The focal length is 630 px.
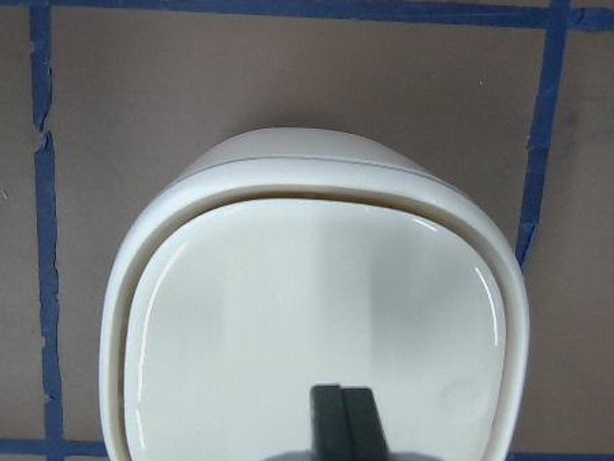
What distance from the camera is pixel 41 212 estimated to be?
1.025ft

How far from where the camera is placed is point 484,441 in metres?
0.197

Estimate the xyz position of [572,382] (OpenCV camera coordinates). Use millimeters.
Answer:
(144, 82, 349)

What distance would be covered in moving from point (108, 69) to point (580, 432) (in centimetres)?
31.5

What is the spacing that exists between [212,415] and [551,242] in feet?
0.688

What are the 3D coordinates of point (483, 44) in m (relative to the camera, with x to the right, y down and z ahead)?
(0.083, -0.088, 0.295)

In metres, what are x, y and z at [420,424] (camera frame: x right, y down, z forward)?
(0.034, 0.058, 0.194)

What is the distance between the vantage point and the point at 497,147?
1.018 feet

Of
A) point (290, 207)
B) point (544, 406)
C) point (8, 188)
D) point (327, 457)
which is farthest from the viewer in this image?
point (544, 406)

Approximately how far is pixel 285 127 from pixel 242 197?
13.7cm

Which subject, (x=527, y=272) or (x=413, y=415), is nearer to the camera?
(x=413, y=415)

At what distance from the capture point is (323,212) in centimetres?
17.2

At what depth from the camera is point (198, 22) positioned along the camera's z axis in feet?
0.945

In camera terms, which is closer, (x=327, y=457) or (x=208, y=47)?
(x=327, y=457)

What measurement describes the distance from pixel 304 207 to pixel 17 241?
206 millimetres

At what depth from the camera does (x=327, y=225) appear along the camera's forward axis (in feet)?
0.567

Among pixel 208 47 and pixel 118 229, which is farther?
pixel 118 229

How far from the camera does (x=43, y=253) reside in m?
0.319

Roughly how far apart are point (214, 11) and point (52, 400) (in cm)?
22.1

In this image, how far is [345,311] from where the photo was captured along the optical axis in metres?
0.182

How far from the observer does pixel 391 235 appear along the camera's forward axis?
0.175 metres

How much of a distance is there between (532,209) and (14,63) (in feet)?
0.858

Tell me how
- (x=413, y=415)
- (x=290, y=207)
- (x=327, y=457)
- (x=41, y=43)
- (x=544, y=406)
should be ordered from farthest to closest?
1. (x=544, y=406)
2. (x=41, y=43)
3. (x=413, y=415)
4. (x=290, y=207)
5. (x=327, y=457)
